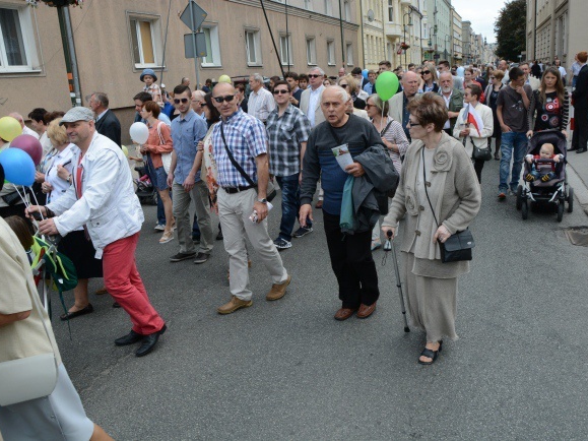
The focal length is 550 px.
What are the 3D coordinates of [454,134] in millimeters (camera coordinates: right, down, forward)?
(2343, -1253, 8036)

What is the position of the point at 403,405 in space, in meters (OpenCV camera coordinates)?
(0.69, 1.17, 3.46)

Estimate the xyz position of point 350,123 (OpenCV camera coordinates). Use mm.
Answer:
(460, -786, 4449)

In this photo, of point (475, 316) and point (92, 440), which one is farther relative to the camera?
point (475, 316)

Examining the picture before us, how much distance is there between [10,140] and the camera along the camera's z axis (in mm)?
5974

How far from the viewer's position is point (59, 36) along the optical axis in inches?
533

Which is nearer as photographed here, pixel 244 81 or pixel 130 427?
pixel 130 427

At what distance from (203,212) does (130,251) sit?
100 inches

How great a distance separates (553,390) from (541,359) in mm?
426

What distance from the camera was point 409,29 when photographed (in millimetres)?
57103

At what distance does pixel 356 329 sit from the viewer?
4.58 metres

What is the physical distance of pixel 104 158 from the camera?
3.99 meters

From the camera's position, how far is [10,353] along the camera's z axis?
234 centimetres

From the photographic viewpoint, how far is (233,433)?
10.8 ft

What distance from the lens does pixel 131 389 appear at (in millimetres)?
3912

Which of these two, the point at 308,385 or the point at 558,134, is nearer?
the point at 308,385

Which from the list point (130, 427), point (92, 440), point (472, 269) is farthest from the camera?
point (472, 269)

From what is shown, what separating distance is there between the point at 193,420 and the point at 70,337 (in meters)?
1.95

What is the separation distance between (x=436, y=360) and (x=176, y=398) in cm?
186

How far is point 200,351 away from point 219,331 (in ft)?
1.20

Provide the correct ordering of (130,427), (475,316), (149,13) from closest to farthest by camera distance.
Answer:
1. (130,427)
2. (475,316)
3. (149,13)

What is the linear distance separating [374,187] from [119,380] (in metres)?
2.43

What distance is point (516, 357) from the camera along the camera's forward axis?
3967 mm
